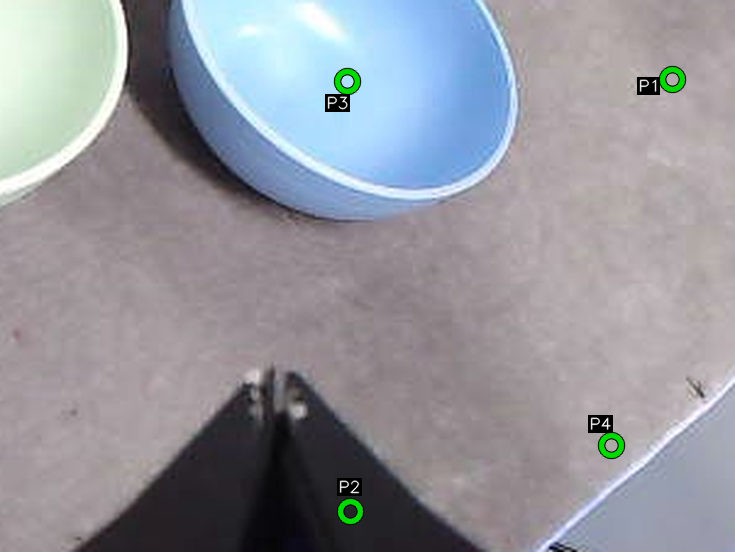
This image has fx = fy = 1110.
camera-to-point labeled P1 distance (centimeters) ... 58.0
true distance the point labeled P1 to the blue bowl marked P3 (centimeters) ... 21.5
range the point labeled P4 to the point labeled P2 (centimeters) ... 35.8
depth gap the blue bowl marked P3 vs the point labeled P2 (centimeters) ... 34.6
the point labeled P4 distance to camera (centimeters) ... 44.0
